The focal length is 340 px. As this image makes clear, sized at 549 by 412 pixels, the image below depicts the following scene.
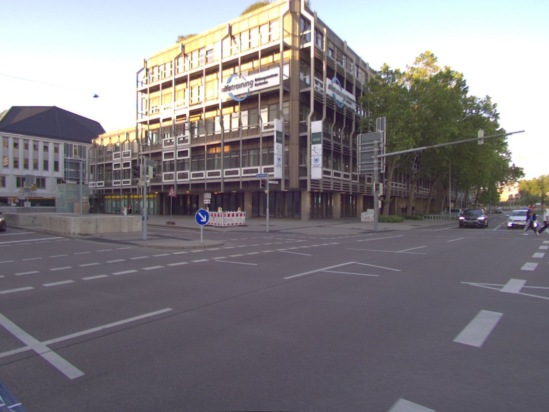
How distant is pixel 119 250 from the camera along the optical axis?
11.1m

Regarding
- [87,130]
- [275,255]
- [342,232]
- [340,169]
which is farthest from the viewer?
[87,130]

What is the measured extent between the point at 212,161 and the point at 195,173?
7.39 feet

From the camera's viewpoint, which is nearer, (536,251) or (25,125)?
(536,251)

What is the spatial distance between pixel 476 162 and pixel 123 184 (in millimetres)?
46746

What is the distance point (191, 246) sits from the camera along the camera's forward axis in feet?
39.1

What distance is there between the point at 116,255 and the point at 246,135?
2639cm

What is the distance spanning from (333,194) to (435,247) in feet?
91.7

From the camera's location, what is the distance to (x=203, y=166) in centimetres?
4309

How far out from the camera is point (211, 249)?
11.9m

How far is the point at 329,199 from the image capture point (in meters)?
45.4

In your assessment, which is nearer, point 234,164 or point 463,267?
point 463,267

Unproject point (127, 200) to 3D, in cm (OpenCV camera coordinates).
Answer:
(-2262, -86, 5176)

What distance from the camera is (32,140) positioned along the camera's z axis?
191 feet

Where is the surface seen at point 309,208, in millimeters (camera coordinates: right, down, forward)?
(3531, 218, 34862)

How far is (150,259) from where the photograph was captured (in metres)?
9.59

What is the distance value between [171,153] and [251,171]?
1306 centimetres

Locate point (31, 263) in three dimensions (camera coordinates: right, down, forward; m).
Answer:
(-6.52, 1.49, 8.87)

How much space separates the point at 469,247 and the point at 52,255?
14684 mm

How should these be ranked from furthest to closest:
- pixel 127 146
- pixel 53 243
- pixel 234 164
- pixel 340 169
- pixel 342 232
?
1. pixel 127 146
2. pixel 234 164
3. pixel 340 169
4. pixel 342 232
5. pixel 53 243

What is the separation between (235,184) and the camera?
35.8m

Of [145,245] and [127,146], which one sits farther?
[127,146]

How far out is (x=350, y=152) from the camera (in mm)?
39863
